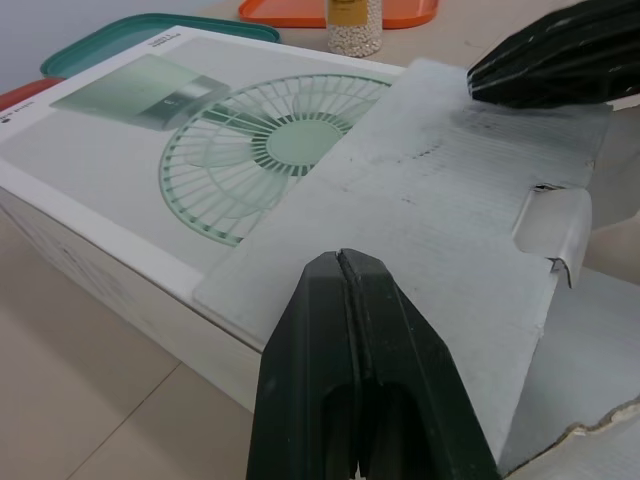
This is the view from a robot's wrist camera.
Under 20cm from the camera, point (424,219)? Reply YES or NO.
YES
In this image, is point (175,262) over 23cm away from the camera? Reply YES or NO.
NO
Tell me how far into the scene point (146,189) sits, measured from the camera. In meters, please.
0.131m
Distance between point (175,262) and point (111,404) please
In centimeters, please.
10.5cm
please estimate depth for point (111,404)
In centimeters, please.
17.1cm
